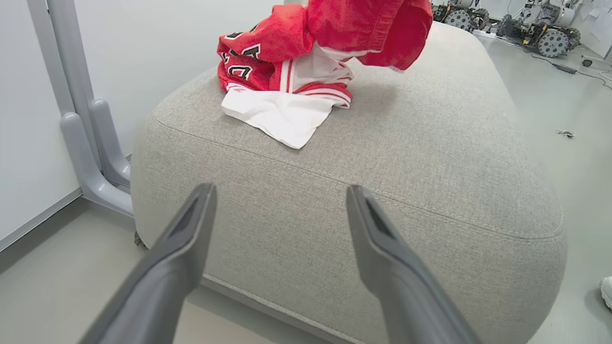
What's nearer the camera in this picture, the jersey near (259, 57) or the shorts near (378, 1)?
the shorts
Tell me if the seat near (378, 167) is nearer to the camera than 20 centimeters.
no
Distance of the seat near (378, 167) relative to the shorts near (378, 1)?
17.5 centimeters
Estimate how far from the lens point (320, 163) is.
36.9 centimeters
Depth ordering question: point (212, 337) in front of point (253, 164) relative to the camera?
no
